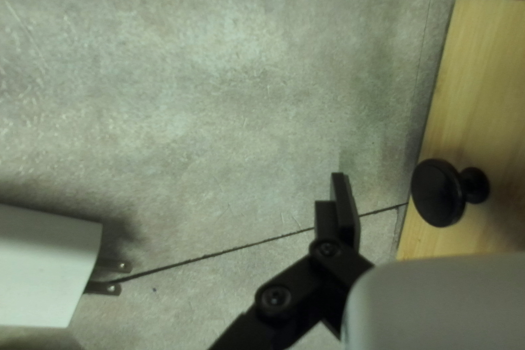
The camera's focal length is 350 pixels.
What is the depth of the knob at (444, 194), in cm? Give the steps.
Physical size ≈ 3.4 cm
Opposite edges: (410, 186), (480, 203)
Size in the image = √((480 − 410)² + (203 − 186)²) = 72 px
Depth = focal length × physical size ÷ size in the image = 350 × 3.4 ÷ 72 = 16.5 cm
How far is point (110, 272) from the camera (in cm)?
15.7
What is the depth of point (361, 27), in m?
0.152
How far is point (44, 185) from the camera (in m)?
0.132
